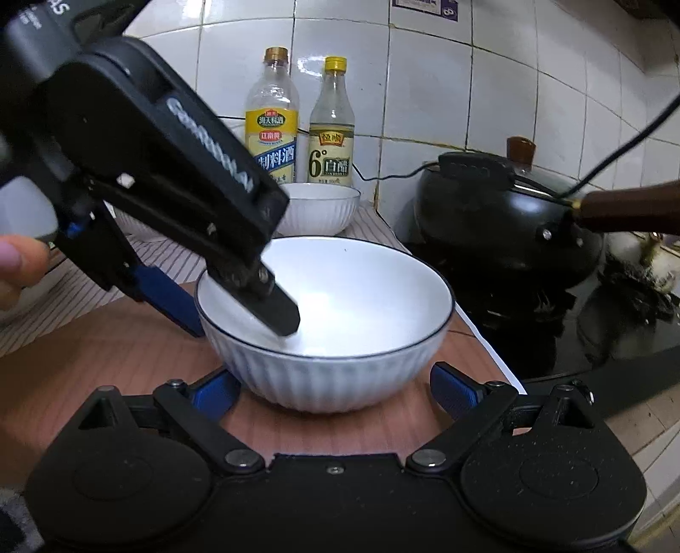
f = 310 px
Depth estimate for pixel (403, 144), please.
Its depth is about 48.0 cm.
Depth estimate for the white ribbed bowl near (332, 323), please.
Its depth is about 17.8 cm.
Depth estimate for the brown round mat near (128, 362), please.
Its depth is about 17.6 cm.
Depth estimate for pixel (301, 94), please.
Its depth is about 42.3 cm.
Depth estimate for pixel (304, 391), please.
Its depth is about 10.0 cm.
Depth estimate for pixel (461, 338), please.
Its depth is about 22.6 cm.
